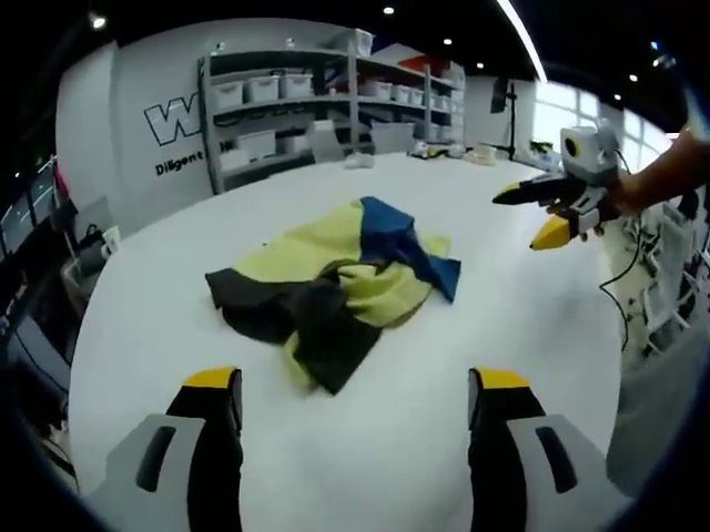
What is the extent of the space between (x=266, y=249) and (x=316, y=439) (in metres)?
0.284

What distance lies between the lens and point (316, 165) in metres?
1.068

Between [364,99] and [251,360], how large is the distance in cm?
280.7

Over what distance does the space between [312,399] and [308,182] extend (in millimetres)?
745

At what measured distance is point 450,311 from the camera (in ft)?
0.843

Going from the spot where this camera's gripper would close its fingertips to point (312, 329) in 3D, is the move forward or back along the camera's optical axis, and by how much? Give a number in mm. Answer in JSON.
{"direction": "forward", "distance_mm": 72}

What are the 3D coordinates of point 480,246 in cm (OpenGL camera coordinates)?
(21.3, 3.3, -37.5)

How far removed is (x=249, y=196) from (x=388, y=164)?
636 millimetres

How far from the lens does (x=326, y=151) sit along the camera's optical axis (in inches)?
79.41

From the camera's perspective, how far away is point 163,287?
1.014ft

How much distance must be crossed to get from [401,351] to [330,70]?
3.346 m

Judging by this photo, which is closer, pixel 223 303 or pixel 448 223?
pixel 223 303

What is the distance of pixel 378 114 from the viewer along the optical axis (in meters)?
3.118

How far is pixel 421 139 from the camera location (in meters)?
3.354

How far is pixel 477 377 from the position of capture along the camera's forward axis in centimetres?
9.1

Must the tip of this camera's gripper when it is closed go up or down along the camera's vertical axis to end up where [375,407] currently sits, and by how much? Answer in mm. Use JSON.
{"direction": "down", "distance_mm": 68}

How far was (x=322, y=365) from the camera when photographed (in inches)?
7.52

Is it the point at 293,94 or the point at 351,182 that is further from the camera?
the point at 293,94

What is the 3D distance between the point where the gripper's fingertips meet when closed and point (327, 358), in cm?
8.6

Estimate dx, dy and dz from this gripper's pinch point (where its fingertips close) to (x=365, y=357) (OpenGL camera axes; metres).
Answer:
(0.008, -0.038, -0.091)

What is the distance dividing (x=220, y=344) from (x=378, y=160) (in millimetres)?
1130

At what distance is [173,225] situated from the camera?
56.6 cm

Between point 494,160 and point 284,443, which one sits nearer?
point 284,443

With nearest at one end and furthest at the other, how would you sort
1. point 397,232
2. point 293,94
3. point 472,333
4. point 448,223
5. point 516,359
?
point 516,359, point 472,333, point 397,232, point 448,223, point 293,94

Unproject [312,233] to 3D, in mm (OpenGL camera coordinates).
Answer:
(-77, 53, -376)

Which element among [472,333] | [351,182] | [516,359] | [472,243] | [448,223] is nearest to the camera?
[516,359]

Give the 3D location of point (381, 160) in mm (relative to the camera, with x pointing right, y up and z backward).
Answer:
(110, 541, -1123)
